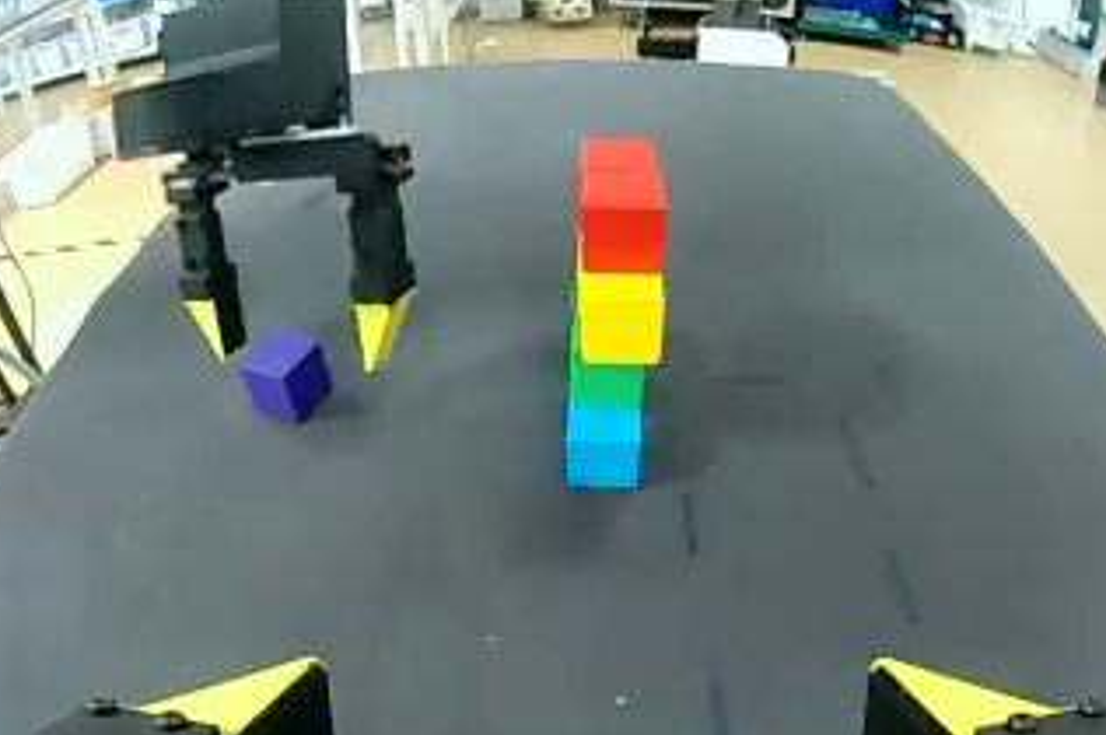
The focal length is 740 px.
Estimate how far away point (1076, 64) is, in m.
3.863
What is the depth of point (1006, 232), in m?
0.502
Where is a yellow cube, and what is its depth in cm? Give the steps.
Position in the image: (621, 306)
Edge pixels: (621, 274), (621, 365)
Apparent span = 365 - 274 = 91 px
Real span: about 3.4 cm
Distance from the camera = focal length * real span / apparent span = 740 * 3.4 / 91 = 27.6 cm
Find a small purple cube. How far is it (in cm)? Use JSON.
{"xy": [288, 376], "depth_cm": 32.0}
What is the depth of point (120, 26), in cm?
351.2
